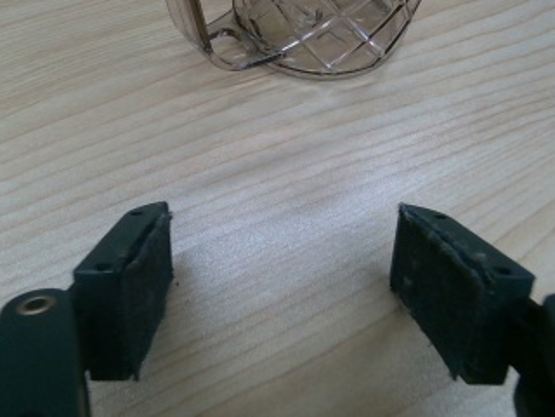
(1) What is the direct line distance between the point at column 117, row 152 and the point at column 436, row 264, in centimeters?
Solution: Somewhere around 10.2 centimeters.
(2) Which has the lower depth value, the point at column 436, row 264 or the point at column 44, row 59?
Solution: It's the point at column 436, row 264.
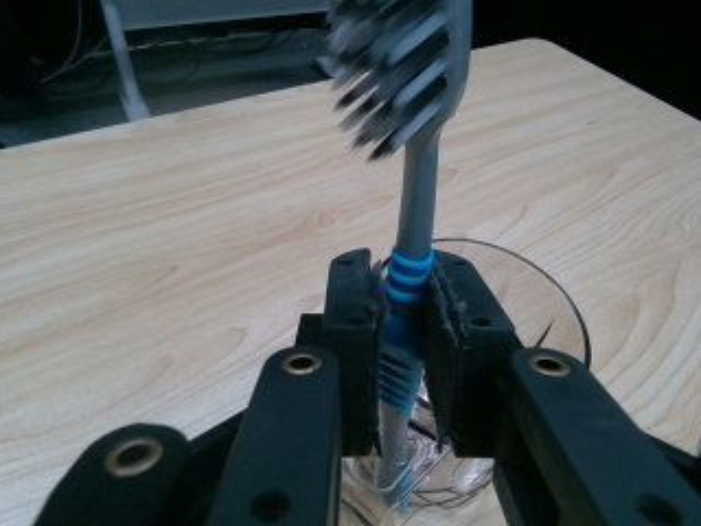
(3) What is the direct line distance between the point at column 393, row 84 and the point at column 237, row 86, in centimeters?
Solution: Somewhere around 183.4 centimeters.
(4) Which has the lower depth value, the point at column 31, row 294 or the point at column 421, row 286?
Solution: It's the point at column 421, row 286.
